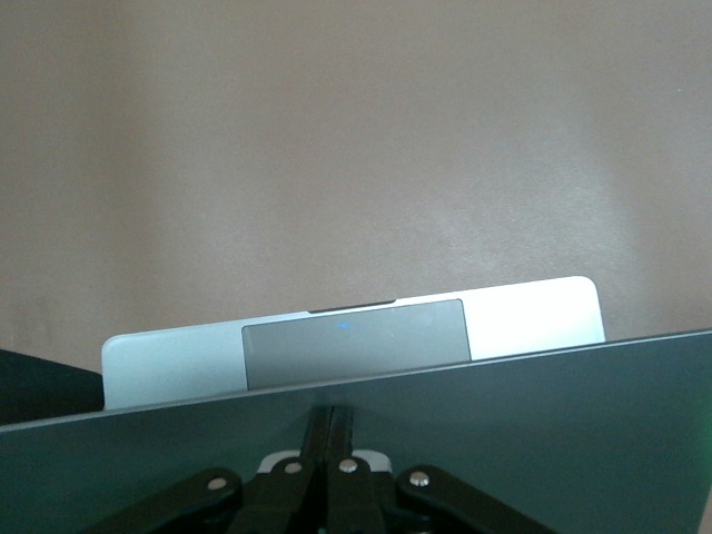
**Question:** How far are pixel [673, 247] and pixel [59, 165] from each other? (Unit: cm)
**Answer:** 40.3 centimeters.

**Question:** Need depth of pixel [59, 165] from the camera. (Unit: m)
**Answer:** 0.279 meters.

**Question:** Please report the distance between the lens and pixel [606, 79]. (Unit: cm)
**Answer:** 28.9 centimeters.

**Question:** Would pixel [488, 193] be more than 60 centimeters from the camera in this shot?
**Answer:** No.

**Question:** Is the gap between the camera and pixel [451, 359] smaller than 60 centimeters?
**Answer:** Yes.

